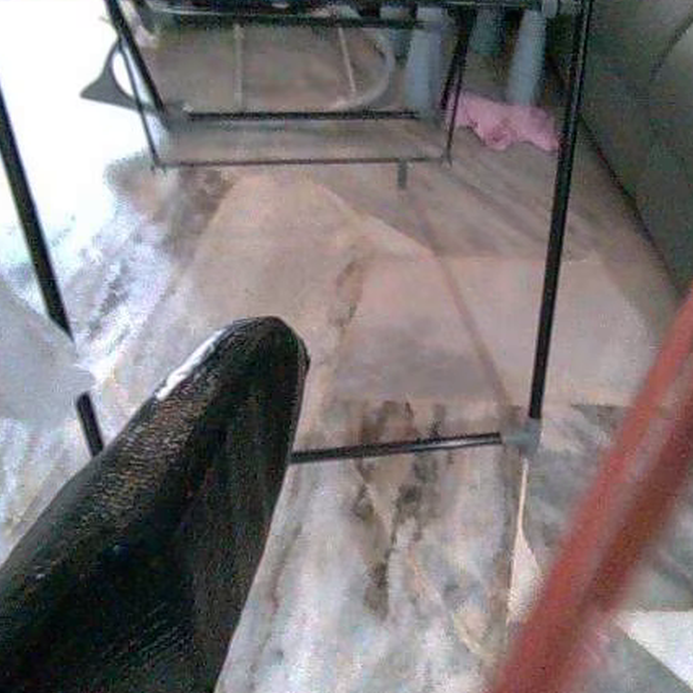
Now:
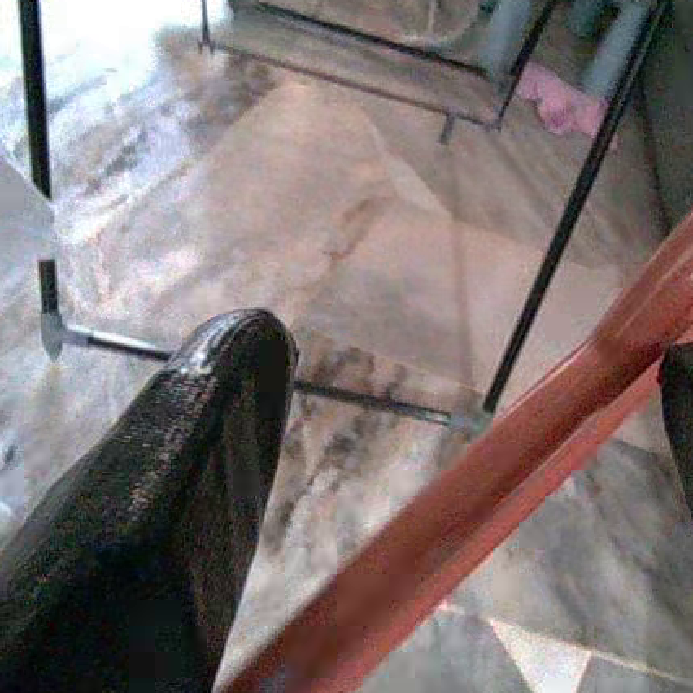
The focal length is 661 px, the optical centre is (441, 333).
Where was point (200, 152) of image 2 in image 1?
[183, 266]
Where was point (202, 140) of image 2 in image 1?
[180, 255]
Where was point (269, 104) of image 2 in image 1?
[231, 203]
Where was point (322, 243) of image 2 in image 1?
[325, 314]
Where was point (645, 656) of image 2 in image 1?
out of view
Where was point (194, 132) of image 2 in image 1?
[171, 249]
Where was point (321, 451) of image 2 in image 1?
[393, 506]
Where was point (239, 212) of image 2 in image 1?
[239, 310]
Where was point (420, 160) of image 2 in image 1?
[386, 211]
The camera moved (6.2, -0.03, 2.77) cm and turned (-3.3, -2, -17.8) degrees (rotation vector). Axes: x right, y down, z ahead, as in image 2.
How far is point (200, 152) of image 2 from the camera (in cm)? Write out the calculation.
In image 1: (183, 266)
Lens distortion: small
Corrected for the turn = (183, 266) rotated by (3.3, 2, 17.8) degrees = (245, 157)
Shift in x = 245 − 200 = 45 px
Pixels from centre = 245 − 441 = -196 px
Depth = (focal length × move right − pixels from centre × move ahead) ÷ shift = (661 × 6.2 − (-196) × 2.77) ÷ 45 = (4098.2 − (-542.92)) ÷ 45 = 4641.12 ÷ 45 = 103.1 cm
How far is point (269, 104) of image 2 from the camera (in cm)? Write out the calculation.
In image 1: (231, 203)
Lens distortion: small
Corrected for the turn = (231, 203) rotated by (3.3, 2, 17.8) degrees = (308, 110)
Shift in x = 308 − 269 = 39 px
Pixels from centre = 308 − 441 = -133 px
Depth = (focal length × move right − pixels from centre × move ahead) ÷ shift = (661 × 6.2 − (-133) × 2.77) ÷ 39 = (4098.2 − (-368.41)) ÷ 39 = 4466.61 ÷ 39 = 114.5 cm
